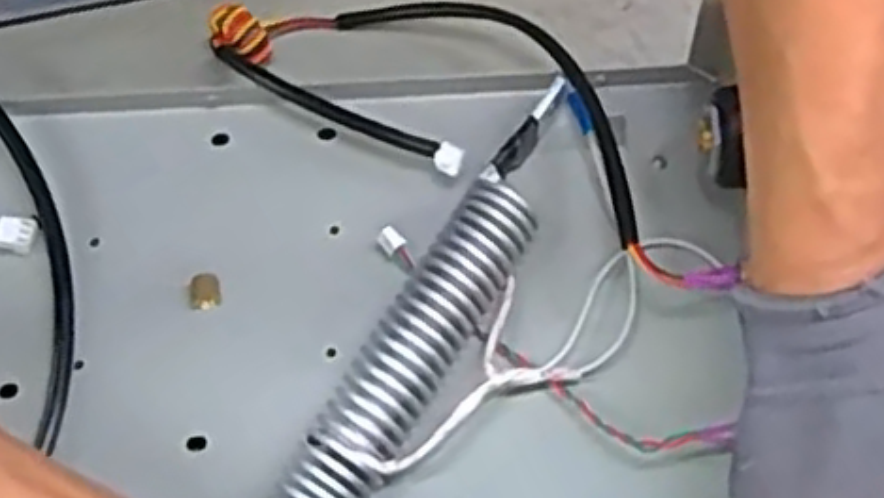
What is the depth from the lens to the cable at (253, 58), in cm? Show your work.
Edges: (208, 20), (634, 204)
Actual size parallel to the image plane ~ 19.8 cm
Size in pixels = sqrt((634 - 208)**2 + (204 - 20)**2) = 464 px
Focal length ~ 1150 px
Distance from the camera = focal length * actual size / size in pixels = 1150 * 19.8 / 464 = 49.1 cm
